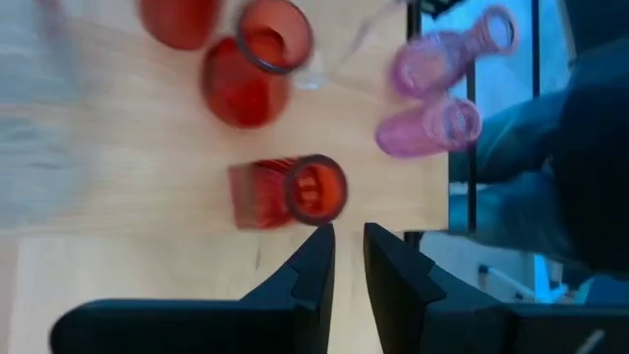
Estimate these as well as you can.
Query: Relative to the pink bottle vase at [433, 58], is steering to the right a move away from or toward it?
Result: Toward.
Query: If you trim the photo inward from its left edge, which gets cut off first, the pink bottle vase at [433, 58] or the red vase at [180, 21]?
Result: The red vase.
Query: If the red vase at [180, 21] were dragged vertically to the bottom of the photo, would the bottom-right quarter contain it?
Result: No.
